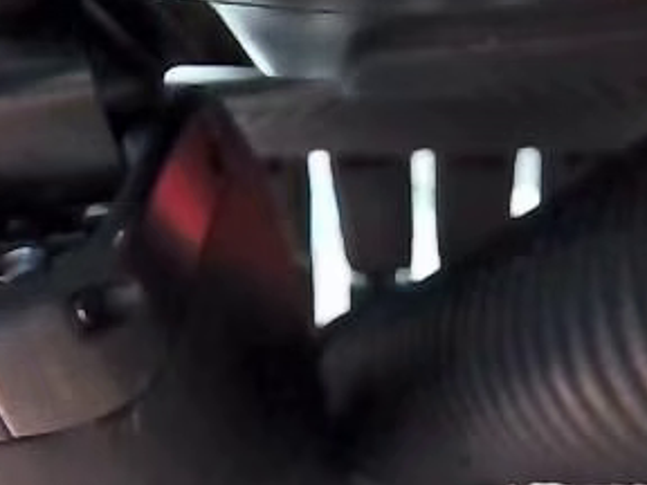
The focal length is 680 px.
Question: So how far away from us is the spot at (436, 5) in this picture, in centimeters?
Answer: 5.7 centimeters.

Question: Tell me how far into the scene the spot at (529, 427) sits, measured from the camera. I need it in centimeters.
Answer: 6.2 centimeters.

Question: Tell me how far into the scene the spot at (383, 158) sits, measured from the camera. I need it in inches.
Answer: 4.1 inches.

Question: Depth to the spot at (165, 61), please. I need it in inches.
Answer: 2.6 inches.

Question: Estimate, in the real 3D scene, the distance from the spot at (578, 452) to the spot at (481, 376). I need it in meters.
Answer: 0.012 meters.

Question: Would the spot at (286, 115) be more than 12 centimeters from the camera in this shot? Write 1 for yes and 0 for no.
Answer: 0

